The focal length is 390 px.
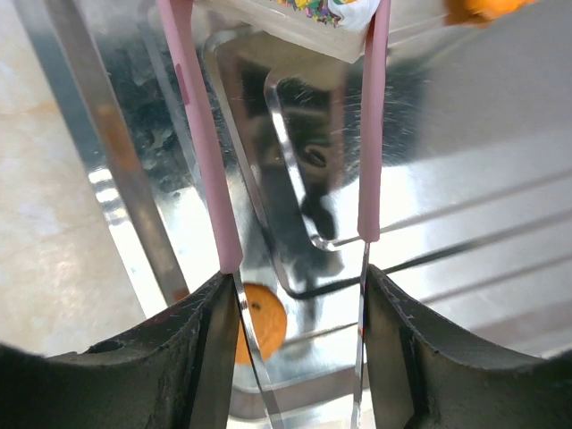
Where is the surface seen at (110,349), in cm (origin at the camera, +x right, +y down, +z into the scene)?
(-3.2, 2.4, 7.2)

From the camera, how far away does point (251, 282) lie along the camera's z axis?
0.196m

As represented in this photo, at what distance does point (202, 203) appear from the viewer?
0.188 metres

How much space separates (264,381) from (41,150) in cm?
15.7

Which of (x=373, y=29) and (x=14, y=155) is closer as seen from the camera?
(x=373, y=29)

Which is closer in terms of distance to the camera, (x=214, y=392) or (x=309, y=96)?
(x=214, y=392)

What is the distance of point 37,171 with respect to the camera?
18.7 centimetres

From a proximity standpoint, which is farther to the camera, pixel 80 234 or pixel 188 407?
pixel 80 234

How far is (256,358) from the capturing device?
0.203 metres

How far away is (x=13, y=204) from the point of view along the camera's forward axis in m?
0.190

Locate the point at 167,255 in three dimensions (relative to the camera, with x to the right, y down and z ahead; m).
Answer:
(-0.057, 0.020, 0.191)

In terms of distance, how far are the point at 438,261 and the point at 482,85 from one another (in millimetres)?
88

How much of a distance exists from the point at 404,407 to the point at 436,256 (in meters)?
0.125

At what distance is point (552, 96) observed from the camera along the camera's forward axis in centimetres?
17.6

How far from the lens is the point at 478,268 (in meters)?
0.193

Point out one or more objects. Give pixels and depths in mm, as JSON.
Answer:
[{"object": "orange pastry", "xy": [267, 323], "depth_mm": 193}, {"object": "steel tray", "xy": [516, 134], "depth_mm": 180}, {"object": "sprinkled cake slice", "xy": [301, 23], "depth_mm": 139}]

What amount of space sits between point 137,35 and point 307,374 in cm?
18.4

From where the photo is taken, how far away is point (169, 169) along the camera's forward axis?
0.186 m
